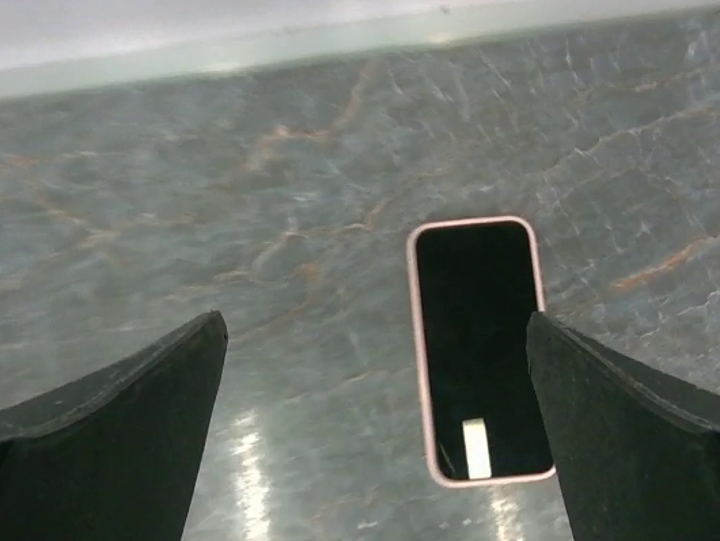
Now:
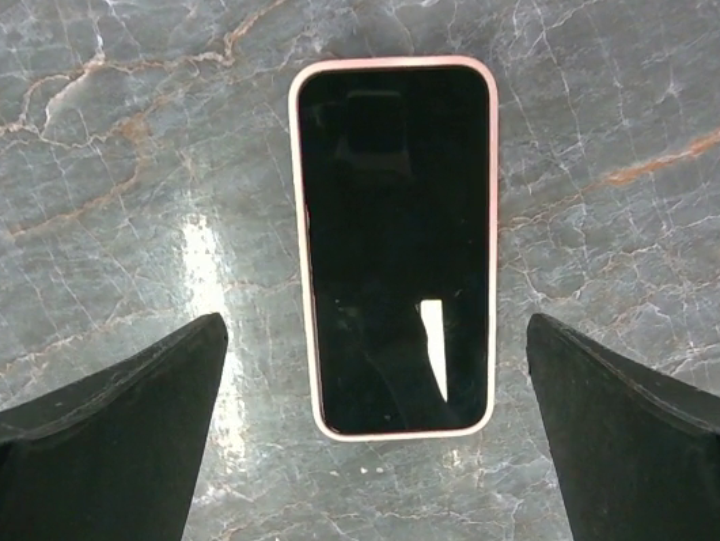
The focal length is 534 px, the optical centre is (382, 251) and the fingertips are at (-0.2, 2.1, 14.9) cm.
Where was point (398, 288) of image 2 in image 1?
[484, 364]
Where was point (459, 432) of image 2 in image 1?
[539, 478]
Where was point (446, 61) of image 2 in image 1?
[500, 219]
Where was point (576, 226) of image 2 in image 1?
[600, 319]
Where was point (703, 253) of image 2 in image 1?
[693, 333]
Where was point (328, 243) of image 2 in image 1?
[434, 335]
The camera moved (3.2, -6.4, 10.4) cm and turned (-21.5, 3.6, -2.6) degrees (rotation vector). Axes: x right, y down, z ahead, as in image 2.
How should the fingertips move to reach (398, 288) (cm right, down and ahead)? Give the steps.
Match in image 1: (484, 364)
Lens distortion: small
With the camera's turn undone = (484, 364) rotated by (21.5, -3.6, 2.6) degrees = (448, 165)
Disparity in y = 165 − 288 = -123 px
Pixels from centre = 165 − 251 = -86 px
Depth = (focal length × move down − pixels from centre × move ahead) / disparity = (534 × (-6.4) − (-86) × 10.4) / (-123) = (-3417.6 − (-894.4)) / (-123) = -2523.2 / (-123) = 20.5 cm
Right of the camera = (x − centre x) × depth / focal length = (398 − 382) × 20.5 / 534 = 0.6 cm
Down from the camera = (y − centre y) × depth / focal length = (288 − 251) × 20.5 / 534 = 1.4 cm
From the fingertips = (right, down, depth) − fingertips = (0.6, 1.4, 20.5) − (-0.2, 2.1, 14.9) = (0.8, -0.7, 5.6) cm
Is that point where the fingertips would close? no
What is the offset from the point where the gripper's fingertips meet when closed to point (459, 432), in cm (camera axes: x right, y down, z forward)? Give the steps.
Match in image 1: (539, 478)
Lens distortion: small
With the camera's turn undone = (539, 478) rotated by (21.5, -3.6, 2.6) degrees = (487, 269)
Disparity in y = 269 − 432 = -163 px
Pixels from centre = 269 − 251 = 18 px
Depth = (focal length × move down − pixels from centre × move ahead) / disparity = (534 × (-6.4) − 18 × 10.4) / (-163) = (-3417.6 − 187.2) / (-163) = -3604.8 / (-163) = 22.1 cm
Right of the camera = (x − centre x) × depth / focal length = (459 − 382) × 22.1 / 534 = 3.2 cm
Down from the camera = (y − centre y) × depth / focal length = (432 − 251) × 22.1 / 534 = 7.5 cm
From the fingertips = (right, down, depth) − fingertips = (3.2, 7.5, 22.1) − (-0.2, 2.1, 14.9) = (3.4, 5.4, 7.2) cm
Is that point where the fingertips would close? no
